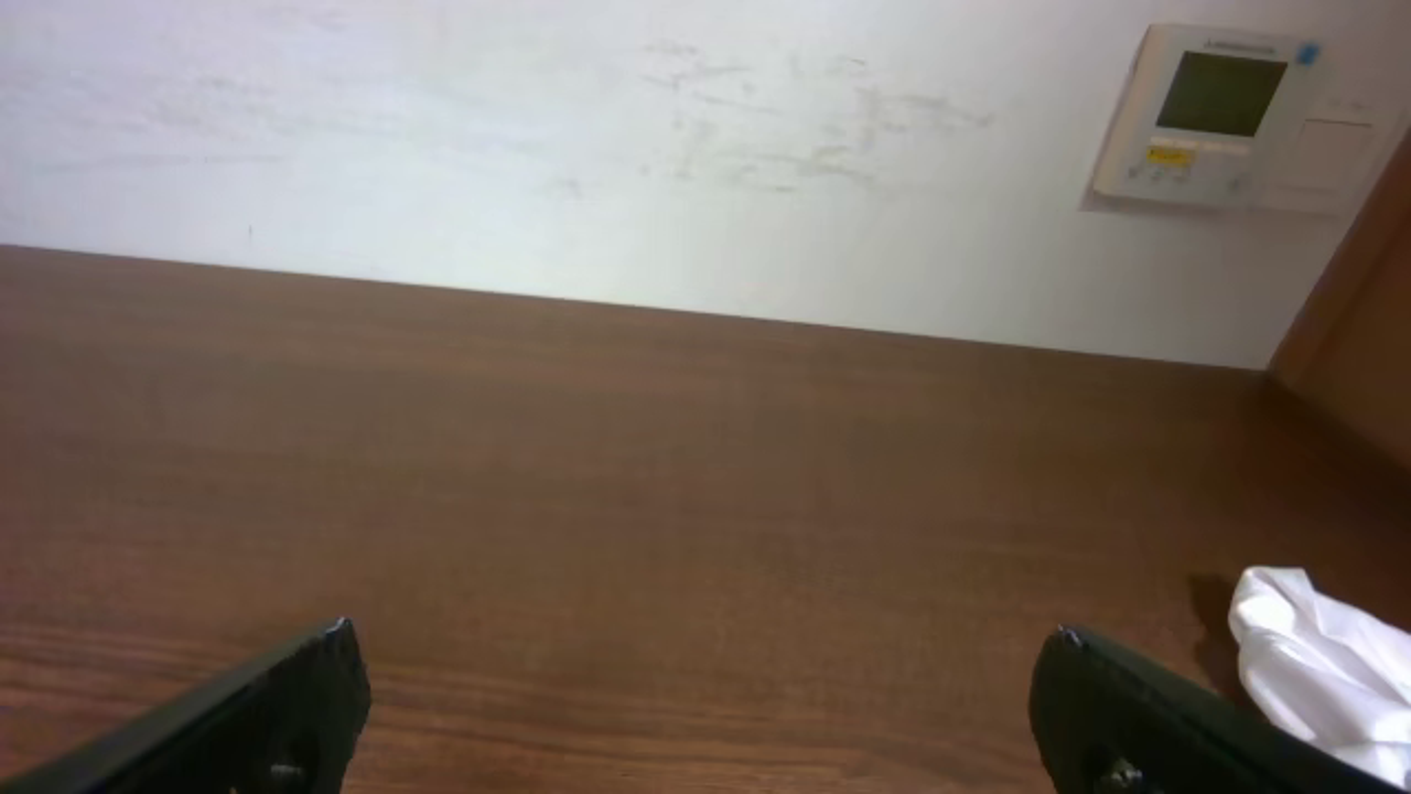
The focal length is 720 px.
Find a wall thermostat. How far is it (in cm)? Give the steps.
Position in the image: (1231, 115)
Opposite edges: (1124, 108), (1299, 127)
Apparent size = √((1299 − 1124)² + (127 − 108)²) = 176 px
Actual size ≈ 14.0 cm
Depth = focal length × actual size / apparent size = 720 × 14.0 / 176 = 57.3 cm
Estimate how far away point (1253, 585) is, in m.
0.347
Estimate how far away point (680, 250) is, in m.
0.603
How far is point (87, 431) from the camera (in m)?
0.392
